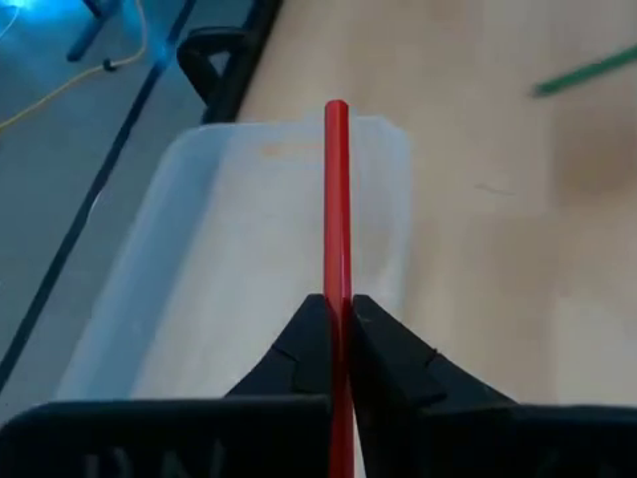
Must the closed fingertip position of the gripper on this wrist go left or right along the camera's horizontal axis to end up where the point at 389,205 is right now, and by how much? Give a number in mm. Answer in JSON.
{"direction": "right", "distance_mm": 40}

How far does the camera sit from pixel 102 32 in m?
2.350

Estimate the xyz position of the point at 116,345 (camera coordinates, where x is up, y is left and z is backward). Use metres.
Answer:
(-0.066, 0.125, -0.259)

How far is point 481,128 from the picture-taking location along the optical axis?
295 millimetres

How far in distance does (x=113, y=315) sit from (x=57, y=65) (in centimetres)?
265.6

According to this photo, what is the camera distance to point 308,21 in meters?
0.411

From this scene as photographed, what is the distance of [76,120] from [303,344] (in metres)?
2.326

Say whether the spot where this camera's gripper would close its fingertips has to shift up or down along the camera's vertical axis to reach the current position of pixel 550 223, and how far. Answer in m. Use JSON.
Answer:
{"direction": "up", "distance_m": 0.029}

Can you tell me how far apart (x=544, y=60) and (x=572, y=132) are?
0.221ft

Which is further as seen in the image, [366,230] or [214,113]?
[214,113]

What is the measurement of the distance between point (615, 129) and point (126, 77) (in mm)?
2219

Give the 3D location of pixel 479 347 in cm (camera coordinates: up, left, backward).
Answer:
(-5.7, -8.5, -22.9)

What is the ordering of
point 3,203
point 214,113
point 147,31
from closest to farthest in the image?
point 214,113 < point 3,203 < point 147,31

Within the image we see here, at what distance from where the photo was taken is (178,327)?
11.39 inches

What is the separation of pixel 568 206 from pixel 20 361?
1.683 meters

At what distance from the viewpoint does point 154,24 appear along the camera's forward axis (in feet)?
7.289

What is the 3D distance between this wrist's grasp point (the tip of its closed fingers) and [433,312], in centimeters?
14.8

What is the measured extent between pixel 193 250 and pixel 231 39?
20.1cm

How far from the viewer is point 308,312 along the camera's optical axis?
0.300ft

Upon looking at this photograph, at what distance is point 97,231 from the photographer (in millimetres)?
1597

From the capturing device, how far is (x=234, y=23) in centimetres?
43.3

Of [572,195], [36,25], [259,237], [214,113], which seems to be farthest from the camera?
[36,25]

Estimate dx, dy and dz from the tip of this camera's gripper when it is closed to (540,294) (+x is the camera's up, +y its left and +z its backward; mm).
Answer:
(-10, -112, -123)

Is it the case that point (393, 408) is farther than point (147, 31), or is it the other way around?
point (147, 31)

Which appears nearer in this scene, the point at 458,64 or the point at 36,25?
the point at 458,64

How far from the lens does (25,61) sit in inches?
96.64

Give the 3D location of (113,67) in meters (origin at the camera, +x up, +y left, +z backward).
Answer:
(0.868, 1.037, -2.137)
